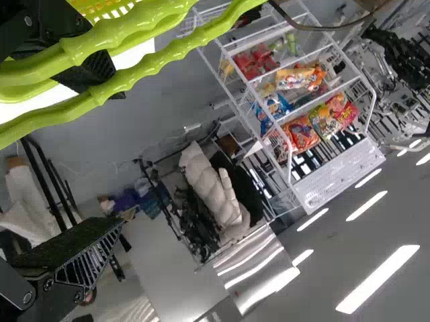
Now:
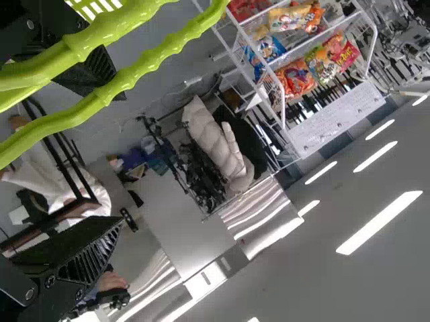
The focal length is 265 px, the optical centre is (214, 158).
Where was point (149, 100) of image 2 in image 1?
[148, 144]
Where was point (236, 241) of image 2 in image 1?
[227, 291]
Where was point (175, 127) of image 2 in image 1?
[170, 170]
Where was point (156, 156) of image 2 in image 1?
[149, 199]
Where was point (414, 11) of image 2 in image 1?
[398, 74]
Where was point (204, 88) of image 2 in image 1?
[202, 134]
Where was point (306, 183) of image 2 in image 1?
[298, 230]
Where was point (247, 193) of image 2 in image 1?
[242, 242]
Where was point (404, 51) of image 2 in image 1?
[393, 109]
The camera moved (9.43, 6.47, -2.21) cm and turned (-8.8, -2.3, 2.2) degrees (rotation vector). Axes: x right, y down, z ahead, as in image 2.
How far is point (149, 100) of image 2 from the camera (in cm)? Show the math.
In image 1: (148, 144)
Lens distortion: small
With the camera's turn undone = (148, 144) rotated by (8.8, 2.3, -2.2) degrees = (157, 105)
Shift in x = 157 - 149 = 8 px, too small to triangulate
Depth ~ 309.0 cm
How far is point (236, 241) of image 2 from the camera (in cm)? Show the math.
In image 1: (227, 291)
Lens distortion: small
With the camera's turn undone = (227, 291) rotated by (8.8, 2.3, -2.2) degrees = (241, 243)
Shift in x = 241 - 236 = 5 px, too small to triangulate
Depth ~ 378.3 cm
